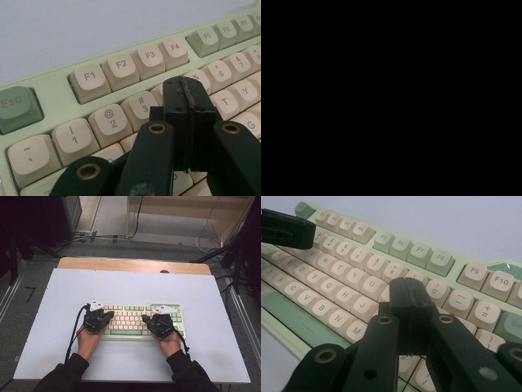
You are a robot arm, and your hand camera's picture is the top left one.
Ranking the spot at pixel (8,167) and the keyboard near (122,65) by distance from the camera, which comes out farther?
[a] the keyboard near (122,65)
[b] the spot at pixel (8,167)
a
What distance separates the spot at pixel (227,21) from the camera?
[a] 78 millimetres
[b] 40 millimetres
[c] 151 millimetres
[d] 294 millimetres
c
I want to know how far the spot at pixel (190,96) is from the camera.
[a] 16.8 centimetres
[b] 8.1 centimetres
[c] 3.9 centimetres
b
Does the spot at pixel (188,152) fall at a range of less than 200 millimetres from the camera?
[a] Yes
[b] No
a
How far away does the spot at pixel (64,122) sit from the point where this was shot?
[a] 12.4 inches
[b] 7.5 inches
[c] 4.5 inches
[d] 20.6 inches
c
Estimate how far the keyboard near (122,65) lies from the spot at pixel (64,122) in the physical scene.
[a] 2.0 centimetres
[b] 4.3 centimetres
b
